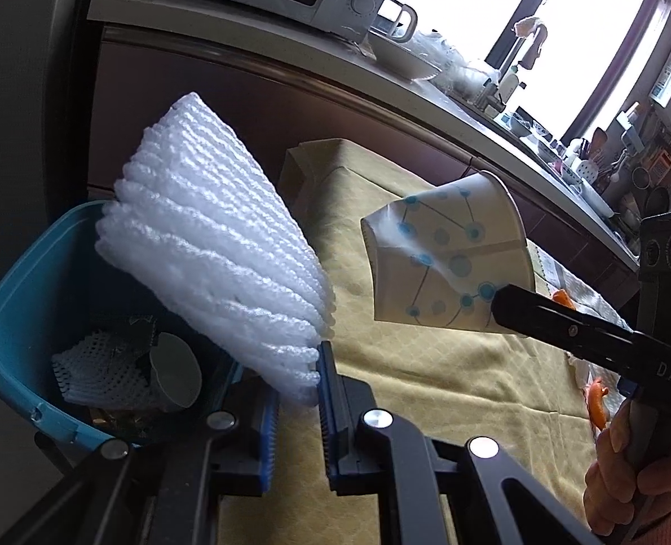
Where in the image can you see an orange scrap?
(597, 392)

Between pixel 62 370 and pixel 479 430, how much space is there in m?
0.368

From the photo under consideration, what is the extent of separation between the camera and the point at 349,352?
0.204 meters

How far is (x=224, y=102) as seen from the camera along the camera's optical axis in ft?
1.580

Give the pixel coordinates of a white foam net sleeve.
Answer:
[214,262]

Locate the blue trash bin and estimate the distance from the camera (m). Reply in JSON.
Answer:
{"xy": [11, 296], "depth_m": 0.164}

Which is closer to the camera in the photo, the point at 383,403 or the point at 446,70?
the point at 383,403

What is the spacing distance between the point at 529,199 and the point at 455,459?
85.4cm

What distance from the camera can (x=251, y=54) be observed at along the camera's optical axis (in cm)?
43.4

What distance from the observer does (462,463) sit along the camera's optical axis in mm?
67

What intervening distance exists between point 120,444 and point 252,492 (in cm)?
3.2

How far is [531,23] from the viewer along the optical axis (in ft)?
2.386

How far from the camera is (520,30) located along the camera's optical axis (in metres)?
0.769

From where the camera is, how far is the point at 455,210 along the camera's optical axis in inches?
6.20

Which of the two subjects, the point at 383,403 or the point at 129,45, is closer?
the point at 383,403

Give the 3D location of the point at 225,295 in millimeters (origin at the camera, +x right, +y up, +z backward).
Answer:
(-24, -5, -72)

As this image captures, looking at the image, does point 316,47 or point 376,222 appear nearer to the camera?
point 376,222

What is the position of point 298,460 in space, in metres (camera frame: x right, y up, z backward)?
(-0.016, -0.090, -0.148)

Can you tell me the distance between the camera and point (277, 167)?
592mm

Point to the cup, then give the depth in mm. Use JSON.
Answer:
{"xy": [445, 262], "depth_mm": 152}

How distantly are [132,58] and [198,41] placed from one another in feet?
0.357
